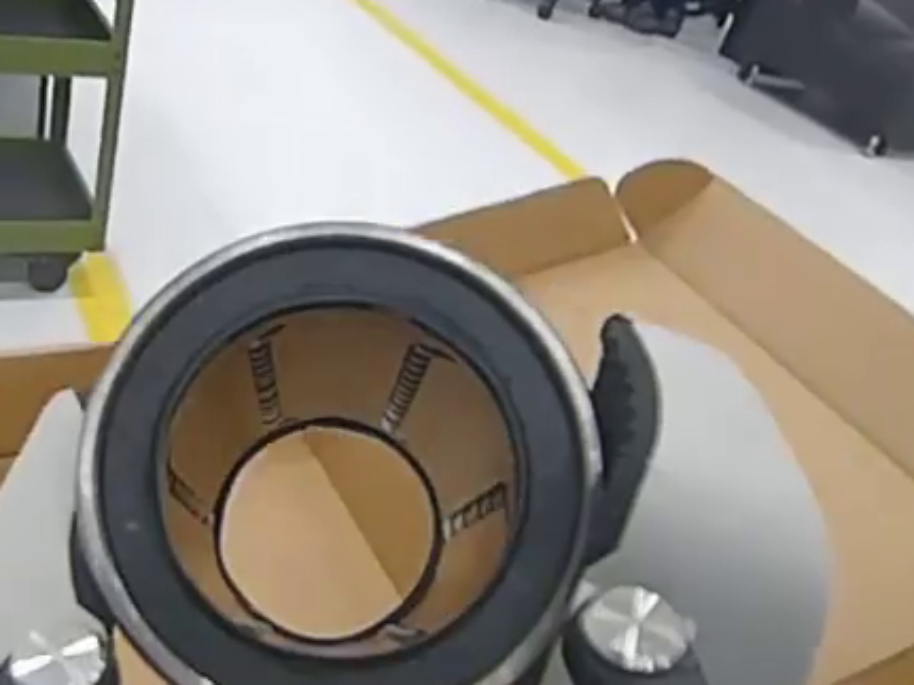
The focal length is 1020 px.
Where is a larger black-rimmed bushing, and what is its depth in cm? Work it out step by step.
Location: (329, 268)
Edges: (83, 453), (590, 516)
Size in pixels = sqrt((590 - 83)^2 + (516 - 453)^2) = 511 px
True size: about 4.9 cm
Depth = focal length * true size / size in pixels = 1020 * 4.9 / 511 = 9.8 cm
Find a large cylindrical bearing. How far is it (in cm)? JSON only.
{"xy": [378, 370], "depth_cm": 11.0}
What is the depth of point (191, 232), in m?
1.964
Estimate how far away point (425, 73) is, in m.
2.949
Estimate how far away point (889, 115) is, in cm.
316.9
